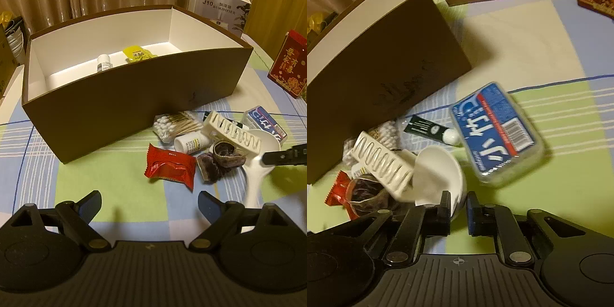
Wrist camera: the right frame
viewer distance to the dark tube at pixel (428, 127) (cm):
22.2
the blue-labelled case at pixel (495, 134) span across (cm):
5.6
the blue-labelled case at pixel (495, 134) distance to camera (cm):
16.3
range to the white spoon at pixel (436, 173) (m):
0.145
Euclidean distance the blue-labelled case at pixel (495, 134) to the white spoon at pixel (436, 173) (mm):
55
